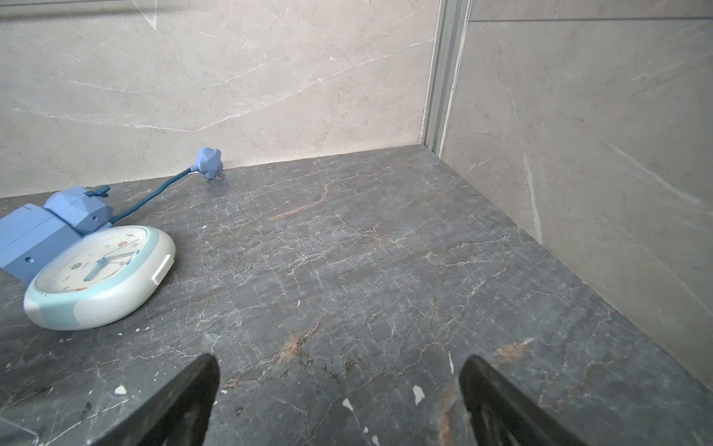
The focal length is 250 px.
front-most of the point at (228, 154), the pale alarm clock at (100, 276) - The pale alarm clock at (100, 276)
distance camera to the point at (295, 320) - 21.3 centimetres
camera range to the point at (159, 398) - 7.1 centimetres
